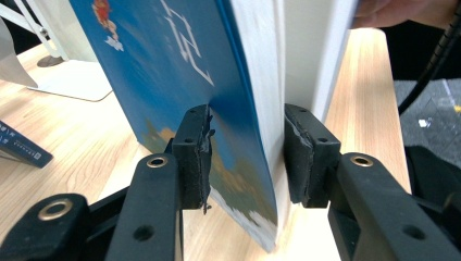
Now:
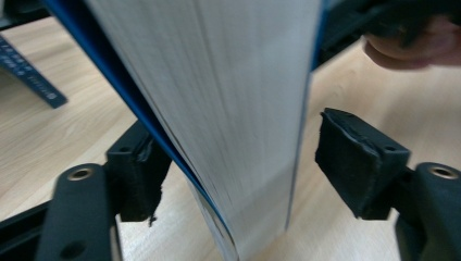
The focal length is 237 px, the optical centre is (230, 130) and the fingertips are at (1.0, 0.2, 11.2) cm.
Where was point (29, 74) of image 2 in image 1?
[14, 139]
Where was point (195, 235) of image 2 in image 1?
[232, 234]
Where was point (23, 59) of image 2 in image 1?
[6, 126]
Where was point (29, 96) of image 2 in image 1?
[4, 163]
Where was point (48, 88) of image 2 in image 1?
[33, 149]
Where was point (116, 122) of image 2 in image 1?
[116, 162]
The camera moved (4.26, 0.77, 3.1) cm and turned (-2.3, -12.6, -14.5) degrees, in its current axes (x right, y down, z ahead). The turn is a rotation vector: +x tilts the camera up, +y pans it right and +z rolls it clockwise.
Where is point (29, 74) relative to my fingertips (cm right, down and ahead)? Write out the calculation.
In image 1: (14, 139)
Lens distortion: small
With the camera's turn undone = (14, 139) rotated by (2.3, 12.6, 14.5) degrees = (98, 88)
Shift in x = 98 - 29 = 69 px
Pixels from centre = 98 - 230 = -132 px
Depth = (focal length × move right - pixels from centre × move ahead) / shift = (237 × 4.26 - (-132) × 3.1) / 69 = (1009.62 - (-409.2)) / 69 = 1418.82 / 69 = 20.6 cm
Right of the camera ≈ -17.7 cm
Down from the camera ≈ -4.9 cm
Offset = (right, down, depth) - fingertips = (-17.7, -4.9, 20.6) - (1.0, 0.2, 11.2) = (-18.7, -5.1, 9.4) cm
Between the fingers? no
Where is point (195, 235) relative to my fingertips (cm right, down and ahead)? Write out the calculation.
In image 1: (232, 234)
Lens distortion: small
With the camera's turn undone = (232, 234) rotated by (2.3, 12.6, 14.5) degrees = (259, 228)
Shift in x = 259 - 195 = 64 px
Pixels from centre = 259 - 230 = 29 px
Depth = (focal length × move right - pixels from centre × move ahead) / shift = (237 × 4.26 - 29 × 3.1) / 64 = (1009.62 - 89.9) / 64 = 919.72 / 64 = 14.4 cm
Right of the camera = (x - centre x) × depth / focal length = (195 - 230) × 14.4 / 237 = -2.1 cm
Down from the camera = (y - centre y) × depth / focal length = (235 - 130) × 14.4 / 237 = 6.4 cm
Offset = (right, down, depth) - fingertips = (-2.1, 6.4, 14.4) - (1.0, 0.2, 11.2) = (-3.1, 6.2, 3.2) cm
Between the fingers? no
